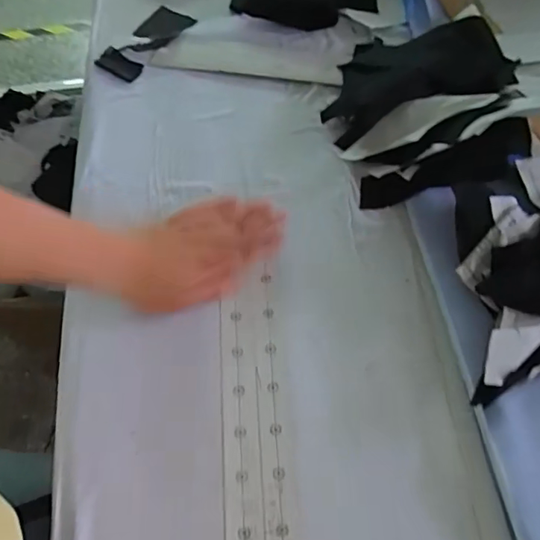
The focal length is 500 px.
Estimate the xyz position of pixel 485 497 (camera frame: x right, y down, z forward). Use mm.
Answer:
(156, 165, 360)

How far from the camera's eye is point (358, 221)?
48.7 centimetres

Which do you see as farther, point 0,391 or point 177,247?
point 0,391

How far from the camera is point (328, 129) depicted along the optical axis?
0.539 meters

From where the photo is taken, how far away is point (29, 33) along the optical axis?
2.005 meters

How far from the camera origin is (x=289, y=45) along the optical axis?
0.596m

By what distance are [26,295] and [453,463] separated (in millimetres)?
913

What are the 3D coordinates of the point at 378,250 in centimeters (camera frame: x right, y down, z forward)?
(10.3, -1.8, 47.1)

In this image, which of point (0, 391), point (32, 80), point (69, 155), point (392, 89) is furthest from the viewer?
point (32, 80)

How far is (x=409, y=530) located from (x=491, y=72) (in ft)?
1.356

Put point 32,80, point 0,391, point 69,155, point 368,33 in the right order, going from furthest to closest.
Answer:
point 32,80 → point 0,391 → point 69,155 → point 368,33

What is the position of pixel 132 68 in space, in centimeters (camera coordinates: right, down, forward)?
(-16.5, -24.1, 60.1)

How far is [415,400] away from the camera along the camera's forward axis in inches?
15.82

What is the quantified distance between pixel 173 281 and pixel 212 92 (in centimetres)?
26.3

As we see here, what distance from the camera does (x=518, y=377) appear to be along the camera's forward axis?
37.0cm

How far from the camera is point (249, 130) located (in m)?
0.548

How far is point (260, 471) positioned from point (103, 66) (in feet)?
1.615

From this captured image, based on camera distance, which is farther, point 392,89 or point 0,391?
point 0,391

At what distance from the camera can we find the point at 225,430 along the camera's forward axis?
0.413 meters

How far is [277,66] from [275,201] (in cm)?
19.4

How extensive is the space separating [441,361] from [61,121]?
3.131ft

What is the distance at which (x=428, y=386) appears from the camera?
40.5 cm
